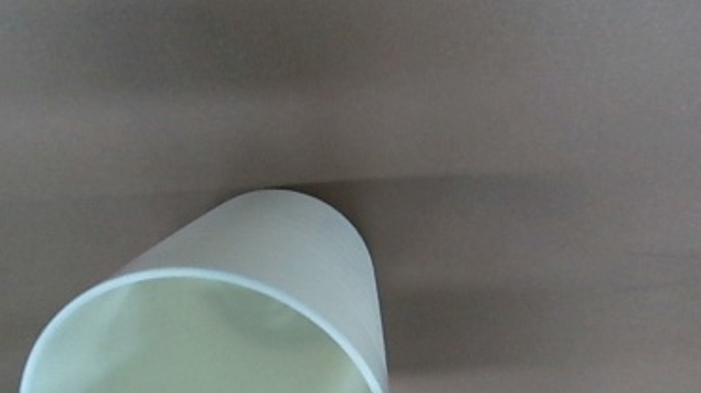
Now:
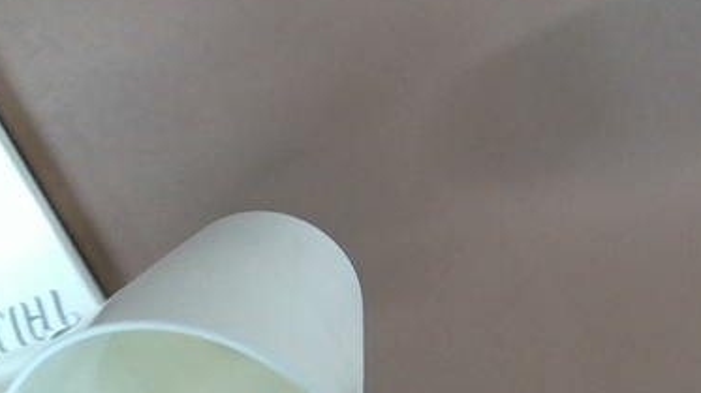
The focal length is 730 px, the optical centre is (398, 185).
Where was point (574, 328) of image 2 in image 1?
out of view
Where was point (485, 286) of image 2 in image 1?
out of view
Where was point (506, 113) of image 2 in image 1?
out of view
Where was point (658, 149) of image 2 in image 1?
out of view
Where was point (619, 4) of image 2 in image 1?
out of view
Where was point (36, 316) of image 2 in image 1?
out of view
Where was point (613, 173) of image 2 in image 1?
out of view
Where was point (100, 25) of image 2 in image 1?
out of view
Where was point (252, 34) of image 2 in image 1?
out of view
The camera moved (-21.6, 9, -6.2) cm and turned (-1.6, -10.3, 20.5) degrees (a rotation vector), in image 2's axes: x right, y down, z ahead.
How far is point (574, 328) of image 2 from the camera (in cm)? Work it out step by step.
Same point in image 1: out of view, so can't triangulate
Depth by eye: about 34.5 cm
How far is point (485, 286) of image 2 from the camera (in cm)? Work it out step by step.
Same point in image 1: out of view, so can't triangulate
Depth by eye: about 34.1 cm
